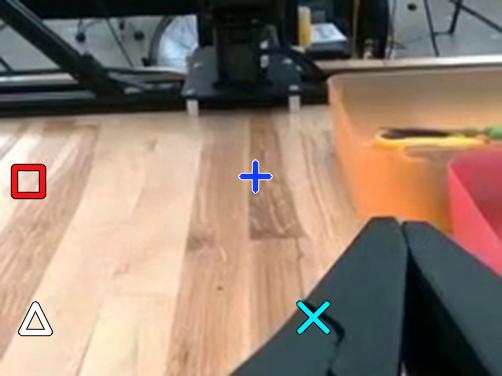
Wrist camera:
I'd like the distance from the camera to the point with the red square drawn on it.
Around 60 cm.
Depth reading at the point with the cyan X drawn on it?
Around 7 cm.
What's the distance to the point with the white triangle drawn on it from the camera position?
Around 43 cm.
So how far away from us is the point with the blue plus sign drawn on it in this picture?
Around 59 cm.
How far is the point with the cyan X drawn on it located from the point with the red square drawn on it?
Around 56 cm.
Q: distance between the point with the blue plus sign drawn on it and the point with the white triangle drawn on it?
Around 22 cm.
